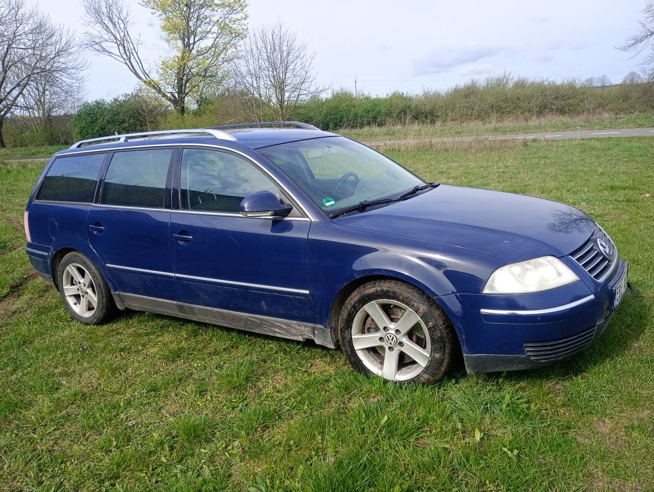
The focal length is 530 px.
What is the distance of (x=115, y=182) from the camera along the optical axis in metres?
4.66

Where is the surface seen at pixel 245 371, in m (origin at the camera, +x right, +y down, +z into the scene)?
(-0.57, 0.89, 3.72)

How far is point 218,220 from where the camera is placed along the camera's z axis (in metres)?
3.89

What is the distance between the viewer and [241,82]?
2264cm

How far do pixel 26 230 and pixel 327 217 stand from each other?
3564 mm

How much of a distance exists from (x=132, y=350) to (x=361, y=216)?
230 centimetres

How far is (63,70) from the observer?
1464 inches

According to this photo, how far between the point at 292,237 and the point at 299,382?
98 cm

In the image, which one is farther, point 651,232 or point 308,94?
point 308,94

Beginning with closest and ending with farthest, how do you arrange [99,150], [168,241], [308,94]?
[168,241] → [99,150] → [308,94]

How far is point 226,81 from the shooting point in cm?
2661

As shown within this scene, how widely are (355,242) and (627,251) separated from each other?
12.0 ft

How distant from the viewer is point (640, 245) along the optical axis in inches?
223

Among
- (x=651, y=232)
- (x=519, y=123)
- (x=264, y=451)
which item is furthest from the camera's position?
(x=519, y=123)

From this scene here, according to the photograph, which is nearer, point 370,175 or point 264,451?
point 264,451

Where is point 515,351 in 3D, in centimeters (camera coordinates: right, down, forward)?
(106, 60, 297)

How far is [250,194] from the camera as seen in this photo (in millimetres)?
3670

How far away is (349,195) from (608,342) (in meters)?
2.05

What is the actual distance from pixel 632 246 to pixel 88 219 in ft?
18.1

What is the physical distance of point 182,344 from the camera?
4.35 meters

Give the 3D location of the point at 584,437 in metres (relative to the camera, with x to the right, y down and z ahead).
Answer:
(1.34, 1.00, 2.74)

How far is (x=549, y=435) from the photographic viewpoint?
9.01 ft
